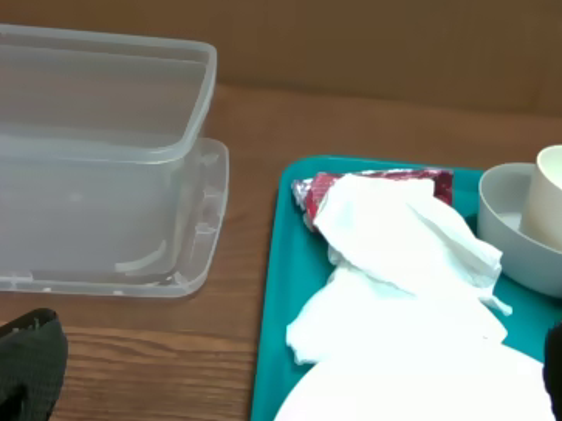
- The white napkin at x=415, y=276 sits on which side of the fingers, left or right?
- right
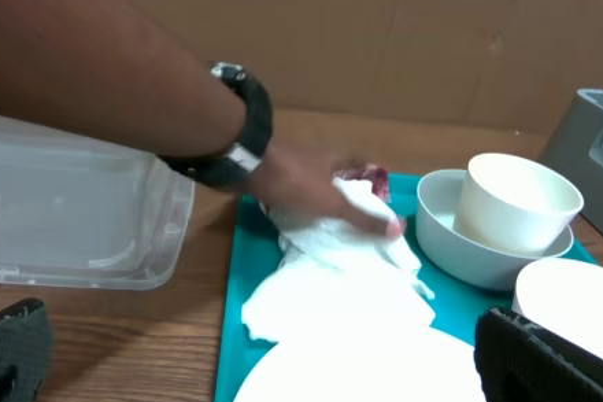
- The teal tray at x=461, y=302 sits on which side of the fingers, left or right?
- right
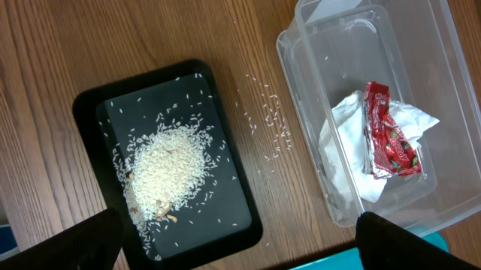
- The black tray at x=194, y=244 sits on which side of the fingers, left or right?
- left
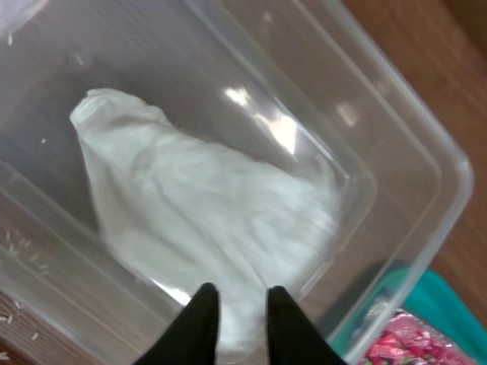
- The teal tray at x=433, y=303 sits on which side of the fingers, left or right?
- right
